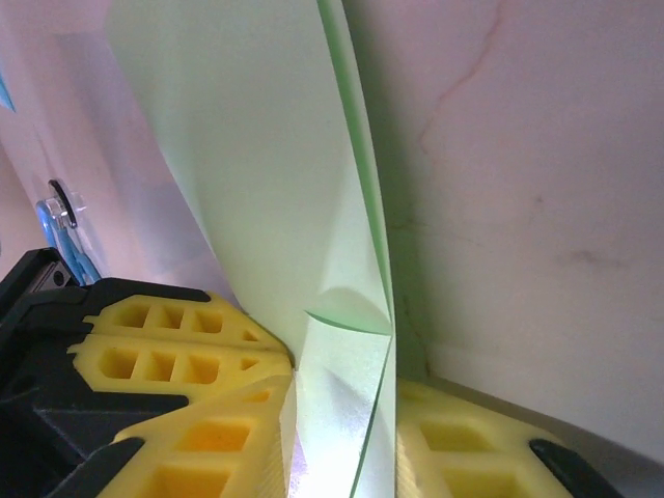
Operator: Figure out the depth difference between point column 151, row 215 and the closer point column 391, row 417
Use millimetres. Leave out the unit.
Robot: 120
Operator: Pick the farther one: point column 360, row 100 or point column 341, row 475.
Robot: point column 341, row 475
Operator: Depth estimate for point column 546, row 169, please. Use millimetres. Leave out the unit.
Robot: 56
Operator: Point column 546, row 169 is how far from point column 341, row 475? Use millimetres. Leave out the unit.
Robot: 111
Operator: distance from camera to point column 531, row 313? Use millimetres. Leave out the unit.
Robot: 67
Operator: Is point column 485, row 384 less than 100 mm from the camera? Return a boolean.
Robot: true
